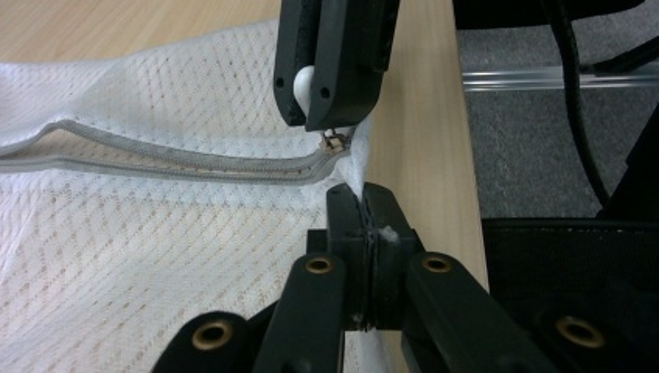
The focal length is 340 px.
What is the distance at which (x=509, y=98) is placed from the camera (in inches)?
41.96

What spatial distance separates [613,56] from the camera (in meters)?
1.175

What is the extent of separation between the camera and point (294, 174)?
0.137 metres

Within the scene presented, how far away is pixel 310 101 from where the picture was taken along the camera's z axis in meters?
0.092

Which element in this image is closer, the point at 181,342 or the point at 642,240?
the point at 181,342

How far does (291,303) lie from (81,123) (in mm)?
162

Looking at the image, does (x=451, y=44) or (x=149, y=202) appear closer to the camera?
(x=149, y=202)

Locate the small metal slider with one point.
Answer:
[336, 140]

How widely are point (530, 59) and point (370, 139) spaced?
4.177 feet

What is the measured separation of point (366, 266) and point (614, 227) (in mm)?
251

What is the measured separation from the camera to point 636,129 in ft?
3.260

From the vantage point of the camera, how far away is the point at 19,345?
0.116 meters

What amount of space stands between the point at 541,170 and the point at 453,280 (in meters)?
1.016

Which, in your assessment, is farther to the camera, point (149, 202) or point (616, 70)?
point (616, 70)

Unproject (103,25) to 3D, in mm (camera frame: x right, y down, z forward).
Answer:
(-166, -118, 245)

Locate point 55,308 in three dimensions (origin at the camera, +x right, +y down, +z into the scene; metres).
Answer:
(-0.101, 0.045, 0.124)

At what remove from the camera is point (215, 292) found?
0.384 feet

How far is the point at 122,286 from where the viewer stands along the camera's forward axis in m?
0.125
